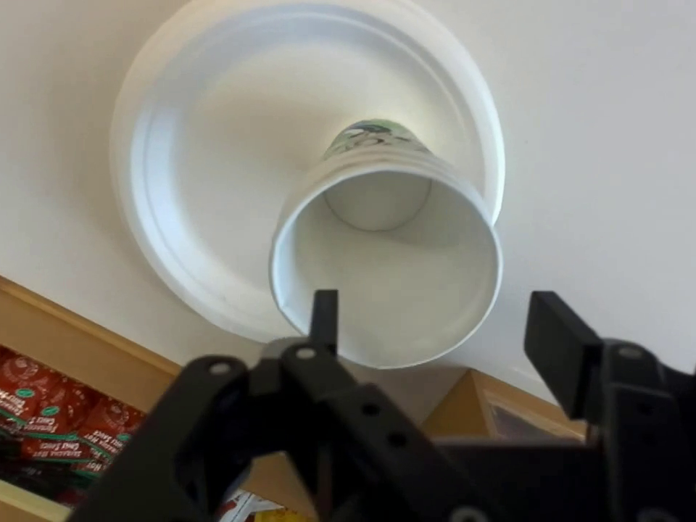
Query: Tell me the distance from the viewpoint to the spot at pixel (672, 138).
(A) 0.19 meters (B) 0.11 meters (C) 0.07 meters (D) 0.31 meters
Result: D
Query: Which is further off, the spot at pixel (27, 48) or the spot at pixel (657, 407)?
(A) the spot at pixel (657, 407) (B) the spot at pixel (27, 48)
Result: B
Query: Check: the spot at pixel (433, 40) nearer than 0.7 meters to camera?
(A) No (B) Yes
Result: B
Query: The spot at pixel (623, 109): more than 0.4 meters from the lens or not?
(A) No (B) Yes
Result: A
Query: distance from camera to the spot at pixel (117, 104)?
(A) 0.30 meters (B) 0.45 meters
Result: A
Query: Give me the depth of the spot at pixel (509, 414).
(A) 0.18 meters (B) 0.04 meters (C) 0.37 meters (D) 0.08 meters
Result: C
